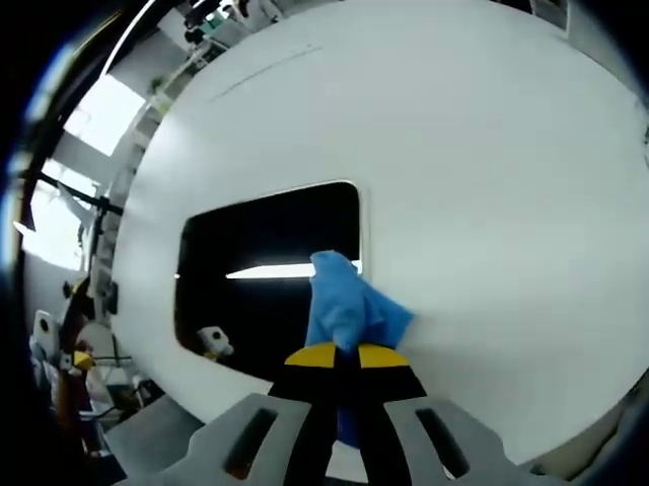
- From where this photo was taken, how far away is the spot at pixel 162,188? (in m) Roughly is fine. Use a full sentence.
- The camera sees the spot at pixel 162,188 at a depth of 0.30 m.
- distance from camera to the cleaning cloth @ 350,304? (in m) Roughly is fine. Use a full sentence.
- The cleaning cloth @ 350,304 has a depth from the camera of 0.11 m.
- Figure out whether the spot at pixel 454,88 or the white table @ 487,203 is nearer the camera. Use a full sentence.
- Between the white table @ 487,203 and the spot at pixel 454,88, the lens is nearest to the white table @ 487,203.
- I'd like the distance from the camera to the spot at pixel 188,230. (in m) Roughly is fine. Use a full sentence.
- Seen from the camera, the spot at pixel 188,230 lies at a depth of 0.22 m.
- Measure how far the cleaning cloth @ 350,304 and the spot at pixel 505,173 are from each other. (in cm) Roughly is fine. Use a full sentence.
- Taking depth into account, the cleaning cloth @ 350,304 and the spot at pixel 505,173 are 15 cm apart.
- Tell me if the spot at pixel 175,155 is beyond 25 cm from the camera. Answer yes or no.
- yes
